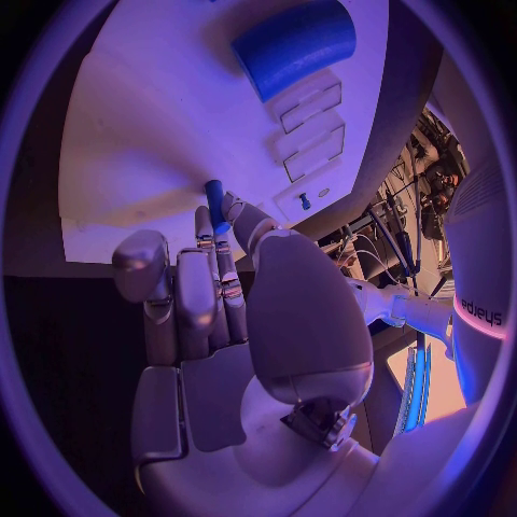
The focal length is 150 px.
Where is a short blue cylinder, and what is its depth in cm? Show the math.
Position in the image: (214, 189)
Edges: (211, 180), (222, 233)
Size in pixels = sqrt((222 - 211)^2 + (233 - 180)^2) = 54 px
Actual size ≈ 4.5 cm
Distance = focal length * actual size / size in pixels = 150 * 4.5 / 54 = 12.5 cm
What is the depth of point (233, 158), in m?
0.13
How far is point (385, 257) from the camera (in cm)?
111.1
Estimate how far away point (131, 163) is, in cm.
7.9
